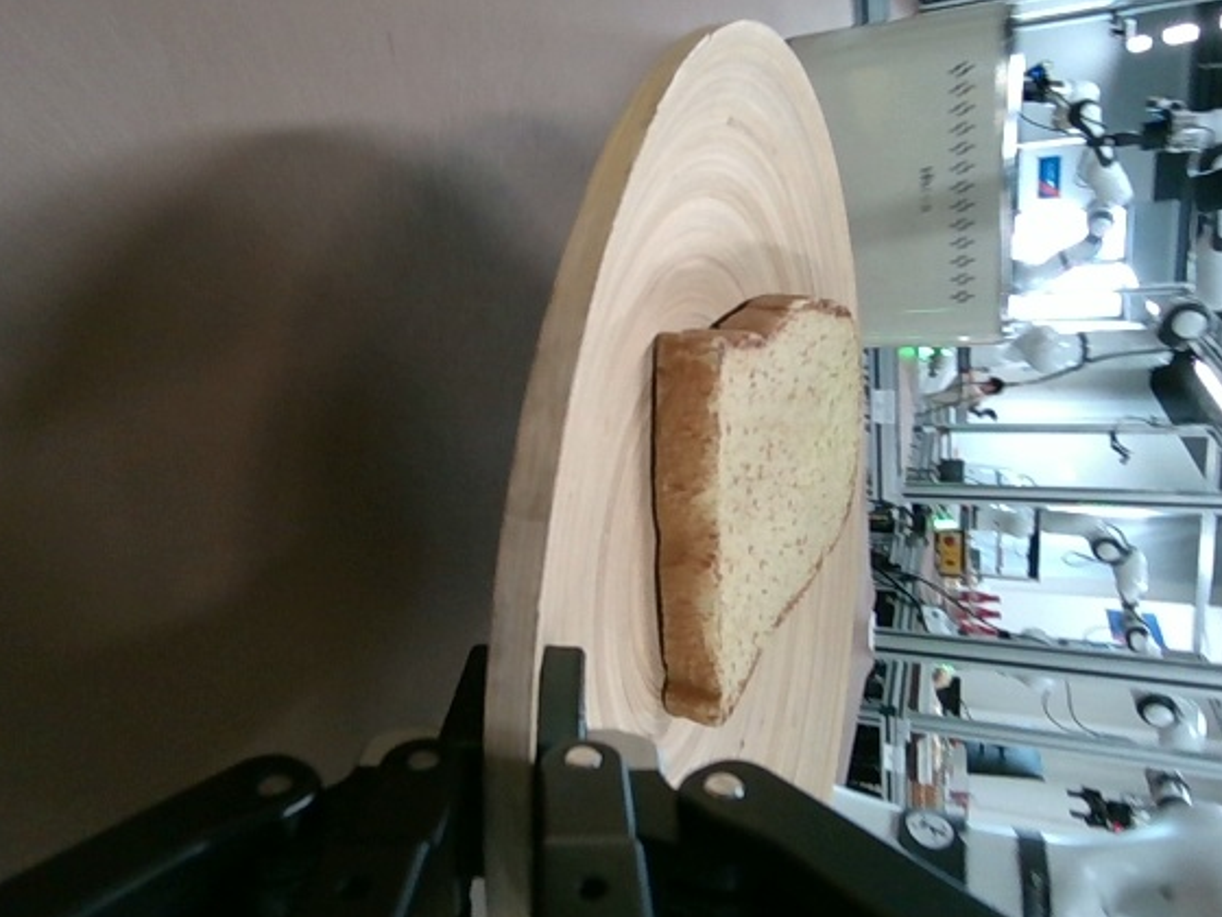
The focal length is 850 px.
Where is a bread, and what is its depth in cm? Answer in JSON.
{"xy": [745, 490], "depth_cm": 23.5}
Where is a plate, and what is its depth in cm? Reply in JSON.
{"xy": [616, 420], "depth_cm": 20.2}
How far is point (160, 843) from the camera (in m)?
0.100
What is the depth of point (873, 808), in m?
0.768
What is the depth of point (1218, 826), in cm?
68.0
